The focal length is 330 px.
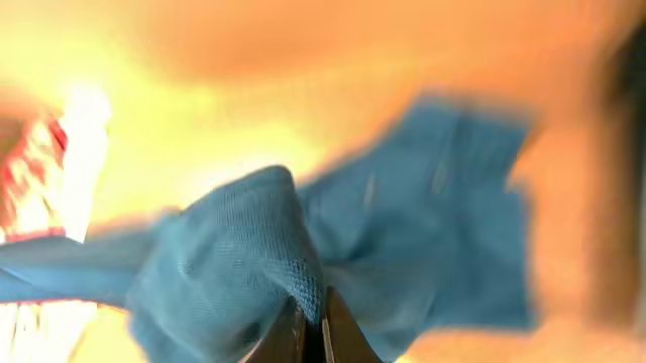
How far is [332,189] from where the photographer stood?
37.5cm

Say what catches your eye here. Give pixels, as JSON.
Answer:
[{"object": "shirt", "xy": [242, 263]}]

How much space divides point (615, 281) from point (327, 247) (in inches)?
9.50

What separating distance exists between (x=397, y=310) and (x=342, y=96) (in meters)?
0.26

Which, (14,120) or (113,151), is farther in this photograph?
(14,120)

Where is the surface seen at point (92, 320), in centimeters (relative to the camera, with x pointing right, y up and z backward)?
(-34.9, -21.4, -49.7)

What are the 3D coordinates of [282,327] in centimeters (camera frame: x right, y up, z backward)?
(-0.8, -3.0, -6.7)

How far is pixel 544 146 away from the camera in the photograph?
0.30 meters

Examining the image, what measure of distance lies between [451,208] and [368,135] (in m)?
0.12

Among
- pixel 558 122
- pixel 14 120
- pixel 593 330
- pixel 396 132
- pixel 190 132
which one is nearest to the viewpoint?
pixel 593 330

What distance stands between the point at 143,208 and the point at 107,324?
6.96 inches

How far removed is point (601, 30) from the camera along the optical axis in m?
0.31

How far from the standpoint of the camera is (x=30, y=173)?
0.64 m

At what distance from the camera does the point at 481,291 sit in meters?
0.29

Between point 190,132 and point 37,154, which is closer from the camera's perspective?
point 190,132

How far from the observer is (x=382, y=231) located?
0.33m

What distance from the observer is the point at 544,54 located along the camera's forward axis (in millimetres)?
323

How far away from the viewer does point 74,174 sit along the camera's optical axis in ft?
2.03
